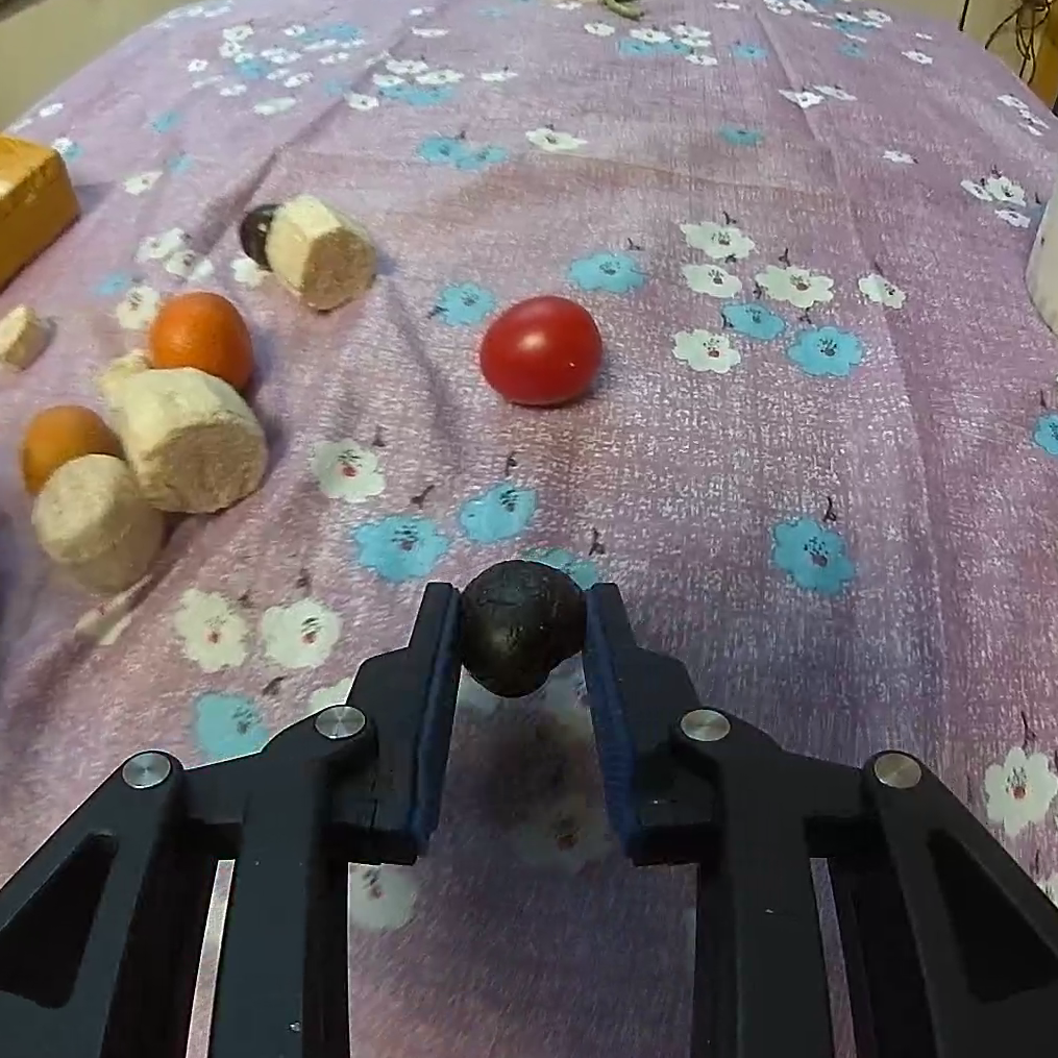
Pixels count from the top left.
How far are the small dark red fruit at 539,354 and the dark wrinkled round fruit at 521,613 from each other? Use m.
0.074 m
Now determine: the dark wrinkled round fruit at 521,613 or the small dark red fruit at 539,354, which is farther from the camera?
the small dark red fruit
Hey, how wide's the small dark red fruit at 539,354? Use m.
0.032 m
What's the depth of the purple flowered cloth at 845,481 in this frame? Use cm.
15.7 cm
